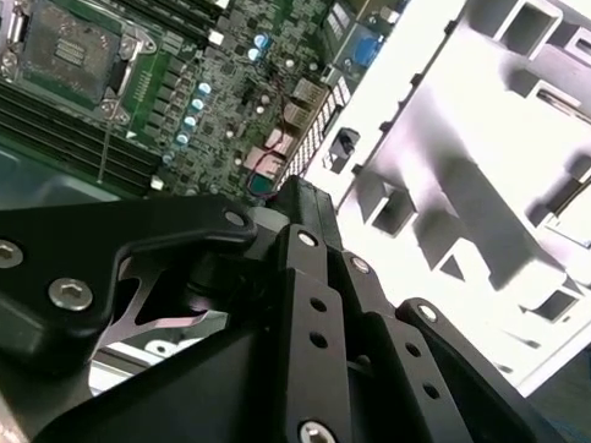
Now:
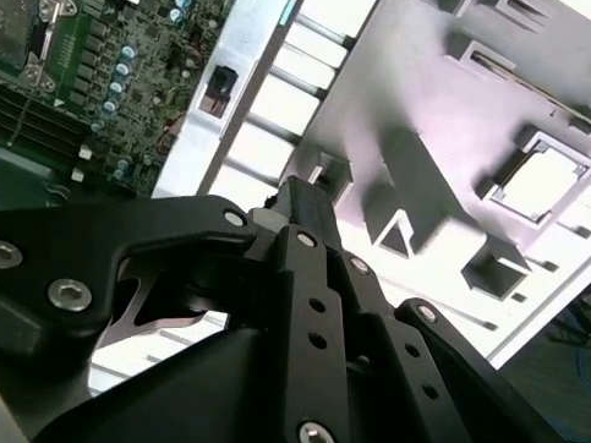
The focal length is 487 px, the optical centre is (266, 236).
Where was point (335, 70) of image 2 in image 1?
[400, 104]
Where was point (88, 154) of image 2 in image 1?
[160, 185]
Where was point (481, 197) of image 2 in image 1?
[536, 225]
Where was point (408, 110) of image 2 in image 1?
[468, 142]
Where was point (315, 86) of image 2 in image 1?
[380, 120]
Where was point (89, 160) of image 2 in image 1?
[160, 190]
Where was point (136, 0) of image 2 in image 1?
[219, 41]
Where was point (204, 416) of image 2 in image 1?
on the gripper
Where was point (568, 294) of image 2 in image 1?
out of view
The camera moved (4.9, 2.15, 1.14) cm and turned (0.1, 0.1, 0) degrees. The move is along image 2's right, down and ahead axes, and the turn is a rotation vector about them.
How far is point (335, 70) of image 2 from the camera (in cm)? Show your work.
Same point in image 1: (400, 104)
Lens distortion: small
With the camera's turn undone = (400, 104) rotated by (-0.1, -0.1, 0) degrees = (399, 105)
Disparity in x = 399 - 335 = 64 px
Pixels from centre = 399 - 266 = 133 px
Depth = (focal length × move right - pixels from centre × move ahead) / disparity = (487 × 4.9 - 133 × 1.14) / 64 = (2386.3 - 151.62) / 64 = 2234.68 / 64 = 34.9 cm
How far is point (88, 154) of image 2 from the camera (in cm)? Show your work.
Same point in image 1: (160, 185)
Lens distortion: small
With the camera's turn undone = (160, 185) rotated by (-0.1, -0.1, 0) degrees = (159, 186)
Disparity in x = 159 - 88 = 71 px
Pixels from centre = 159 - 266 = -107 px
Depth = (focal length × move right - pixels from centre × move ahead) / disparity = (487 × 4.9 - (-107) × 1.14) / 71 = (2386.3 - (-121.98)) / 71 = 2508.28 / 71 = 35.3 cm
